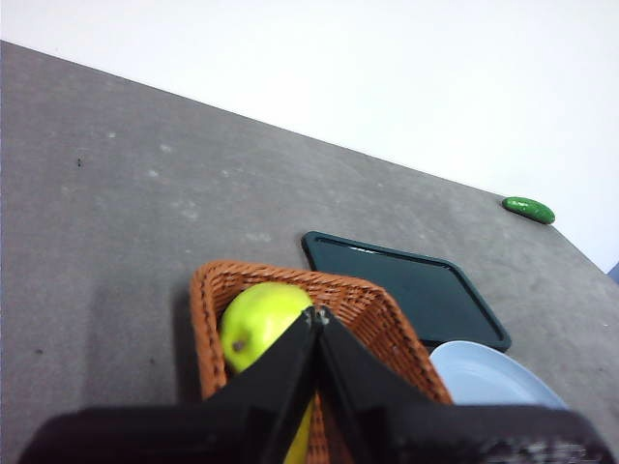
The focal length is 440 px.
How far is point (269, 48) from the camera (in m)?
0.73
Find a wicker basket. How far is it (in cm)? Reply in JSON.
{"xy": [362, 304], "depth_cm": 41.7}
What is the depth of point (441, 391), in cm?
34.8
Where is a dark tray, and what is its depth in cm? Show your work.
Position in the image: (439, 300)
Edges: (341, 238), (506, 349)
Size in the image = sqrt((506 - 341)**2 + (349 - 238)**2) = 199 px
Physical size ~ 25.1 cm
Depth = focal length * physical size / size in the image = 440 * 25.1 / 199 = 55.5 cm
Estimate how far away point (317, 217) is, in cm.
61.7
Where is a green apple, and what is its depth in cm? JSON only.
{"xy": [263, 309], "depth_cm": 30.2}
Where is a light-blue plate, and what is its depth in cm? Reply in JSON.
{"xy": [480, 376], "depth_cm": 49.1}
